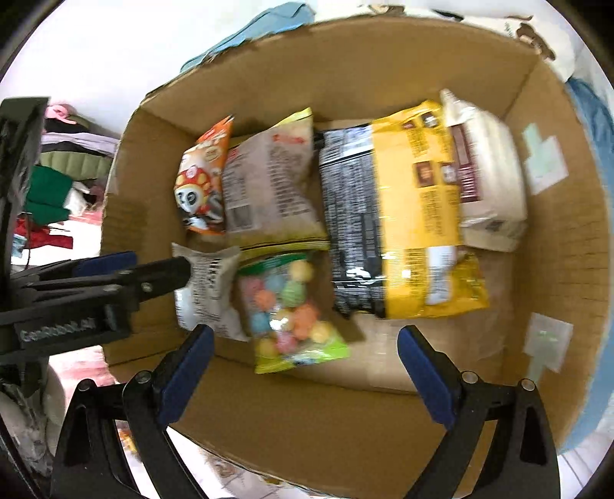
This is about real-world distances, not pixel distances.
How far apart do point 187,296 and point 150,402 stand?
13.9 cm

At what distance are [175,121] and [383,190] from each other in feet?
0.676

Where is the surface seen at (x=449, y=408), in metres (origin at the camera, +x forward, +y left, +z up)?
(0.056, -0.048, -0.049)

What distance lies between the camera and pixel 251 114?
179 millimetres

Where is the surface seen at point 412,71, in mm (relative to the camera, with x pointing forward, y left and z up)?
(110, -72, 128)

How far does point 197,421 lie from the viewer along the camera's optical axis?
113 millimetres

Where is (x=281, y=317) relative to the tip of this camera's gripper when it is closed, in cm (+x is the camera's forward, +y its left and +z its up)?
(3.8, 1.9, -0.4)

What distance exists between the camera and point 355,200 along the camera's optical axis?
5.82 inches

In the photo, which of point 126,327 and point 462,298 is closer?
point 126,327

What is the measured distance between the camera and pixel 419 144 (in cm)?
13.0

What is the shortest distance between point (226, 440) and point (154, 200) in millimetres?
210

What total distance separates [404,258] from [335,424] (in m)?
0.113

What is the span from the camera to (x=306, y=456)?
9.5 centimetres

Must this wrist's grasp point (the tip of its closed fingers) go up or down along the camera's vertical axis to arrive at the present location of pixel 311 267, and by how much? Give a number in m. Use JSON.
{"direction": "up", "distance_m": 0.031}

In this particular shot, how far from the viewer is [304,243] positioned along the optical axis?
180mm

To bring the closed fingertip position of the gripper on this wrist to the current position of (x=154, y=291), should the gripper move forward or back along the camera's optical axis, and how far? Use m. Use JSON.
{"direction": "back", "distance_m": 0.028}

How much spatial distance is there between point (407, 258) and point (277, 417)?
0.130 m

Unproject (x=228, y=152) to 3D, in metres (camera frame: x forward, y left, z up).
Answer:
(0.179, 0.065, 0.091)

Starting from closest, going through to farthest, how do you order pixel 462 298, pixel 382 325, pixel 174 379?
1. pixel 174 379
2. pixel 462 298
3. pixel 382 325

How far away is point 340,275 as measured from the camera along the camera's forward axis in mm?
153

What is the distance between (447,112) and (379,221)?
0.101m

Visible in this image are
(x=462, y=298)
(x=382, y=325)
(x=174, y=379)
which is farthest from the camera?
(x=382, y=325)

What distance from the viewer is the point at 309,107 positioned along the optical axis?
0.168 m

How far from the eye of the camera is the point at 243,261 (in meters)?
0.188

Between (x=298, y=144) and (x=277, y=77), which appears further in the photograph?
(x=298, y=144)

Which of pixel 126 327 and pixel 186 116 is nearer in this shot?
pixel 126 327

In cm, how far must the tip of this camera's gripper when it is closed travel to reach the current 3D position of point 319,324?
3.5
